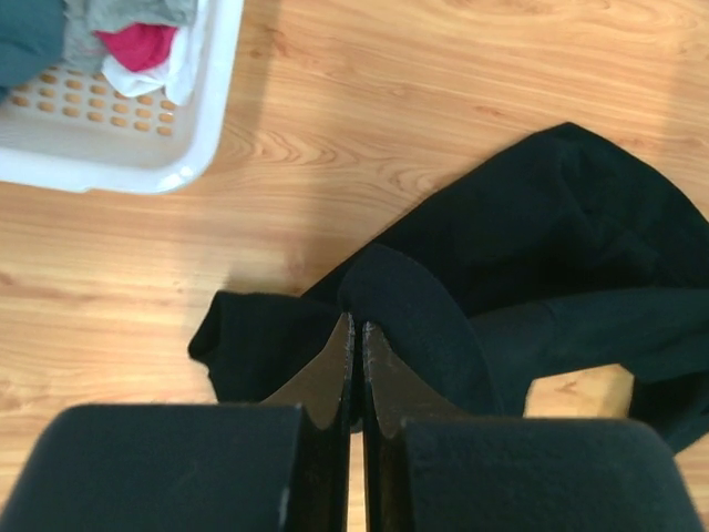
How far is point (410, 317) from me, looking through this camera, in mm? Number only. 141
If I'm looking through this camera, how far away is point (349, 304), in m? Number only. 0.15
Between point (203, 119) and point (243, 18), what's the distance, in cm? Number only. 15
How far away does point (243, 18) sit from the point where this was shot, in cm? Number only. 33
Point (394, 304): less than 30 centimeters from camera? Yes.
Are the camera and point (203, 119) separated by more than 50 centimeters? No.
